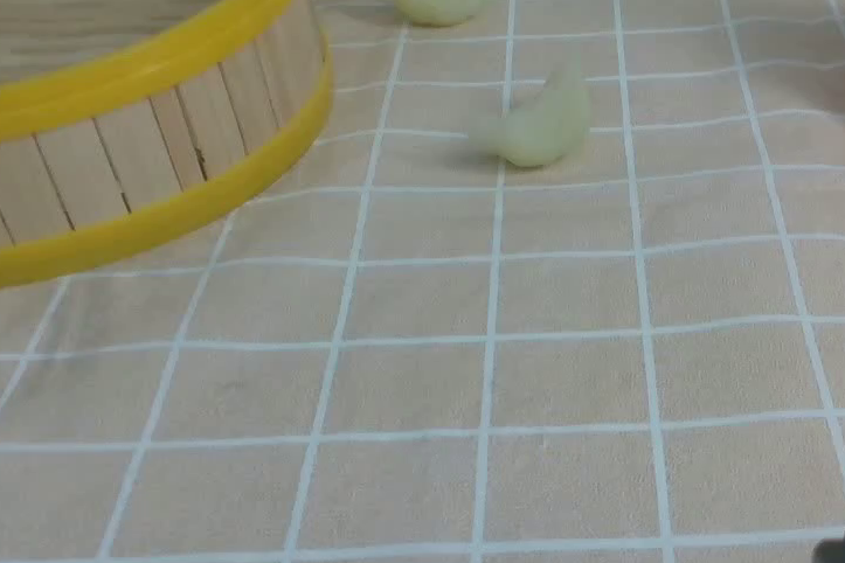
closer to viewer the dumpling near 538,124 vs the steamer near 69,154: steamer
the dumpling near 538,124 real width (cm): 2.9
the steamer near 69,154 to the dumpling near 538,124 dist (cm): 16.6
